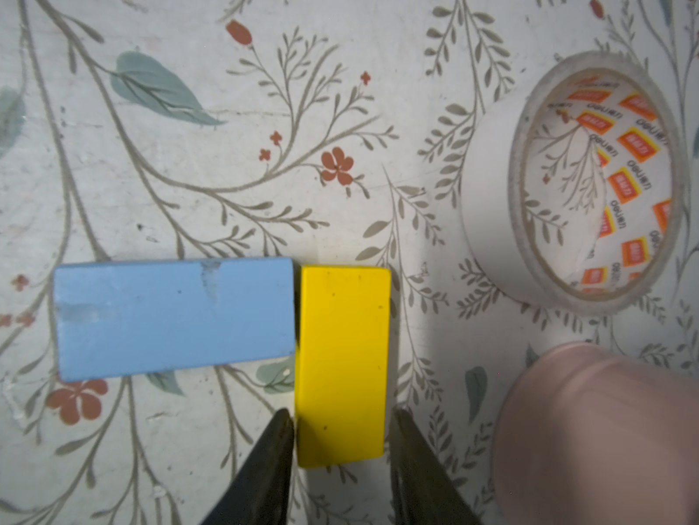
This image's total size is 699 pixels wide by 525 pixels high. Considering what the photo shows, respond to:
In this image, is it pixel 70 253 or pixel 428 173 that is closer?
pixel 70 253

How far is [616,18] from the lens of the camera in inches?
5.63

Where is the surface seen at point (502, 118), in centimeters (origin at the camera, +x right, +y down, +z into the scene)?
(5.6, -4.9, 10.8)

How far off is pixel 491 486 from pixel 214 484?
11.8 centimetres

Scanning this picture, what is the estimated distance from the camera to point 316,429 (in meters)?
0.09

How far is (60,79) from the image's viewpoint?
0.08 meters

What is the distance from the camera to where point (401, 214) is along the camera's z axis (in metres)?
0.12

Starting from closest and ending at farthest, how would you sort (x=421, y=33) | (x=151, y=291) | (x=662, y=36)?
1. (x=151, y=291)
2. (x=421, y=33)
3. (x=662, y=36)

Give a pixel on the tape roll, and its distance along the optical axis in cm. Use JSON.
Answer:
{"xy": [572, 181], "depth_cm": 14.0}

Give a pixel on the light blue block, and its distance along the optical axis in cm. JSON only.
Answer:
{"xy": [174, 317], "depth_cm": 8.1}

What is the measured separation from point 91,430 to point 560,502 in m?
0.16

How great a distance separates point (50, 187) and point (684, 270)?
11.31 inches

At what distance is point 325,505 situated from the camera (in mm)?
113

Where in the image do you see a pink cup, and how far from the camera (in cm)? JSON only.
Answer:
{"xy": [619, 432], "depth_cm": 10.0}

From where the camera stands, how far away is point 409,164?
0.380 feet

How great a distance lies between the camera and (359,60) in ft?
0.35

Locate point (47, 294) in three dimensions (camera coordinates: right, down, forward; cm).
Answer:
(-8.9, 0.9, 8.5)

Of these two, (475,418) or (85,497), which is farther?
(475,418)

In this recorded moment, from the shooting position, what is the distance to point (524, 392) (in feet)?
0.43

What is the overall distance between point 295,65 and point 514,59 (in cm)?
9.6

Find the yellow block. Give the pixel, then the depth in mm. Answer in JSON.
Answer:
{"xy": [344, 363], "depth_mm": 96}
